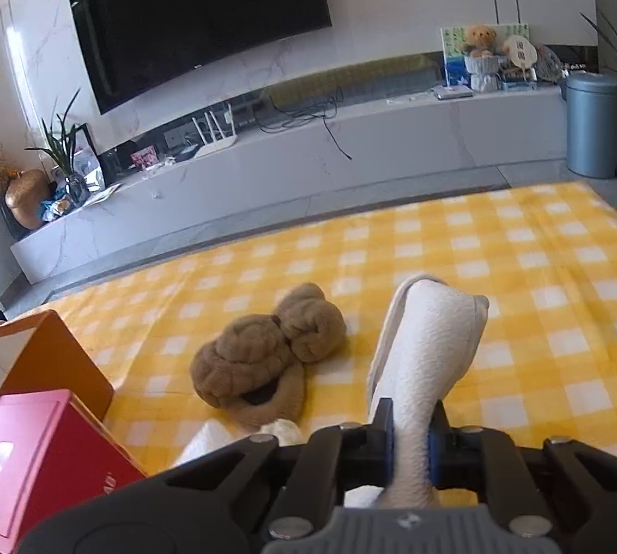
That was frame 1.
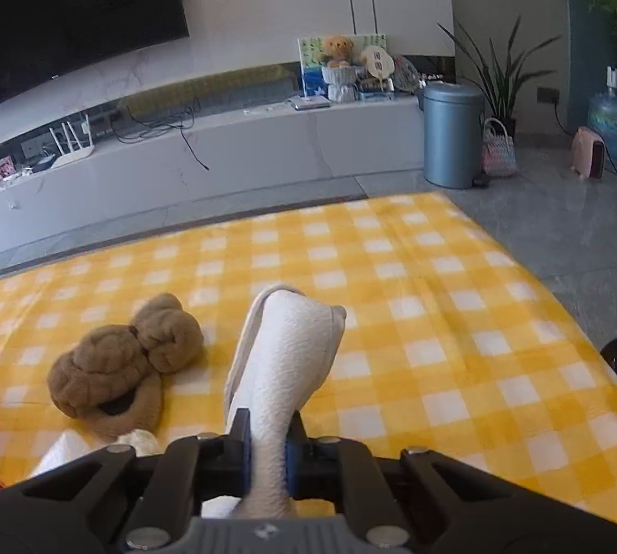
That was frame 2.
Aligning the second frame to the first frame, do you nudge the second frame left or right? right
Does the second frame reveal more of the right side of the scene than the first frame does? yes
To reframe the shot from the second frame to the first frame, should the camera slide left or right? left
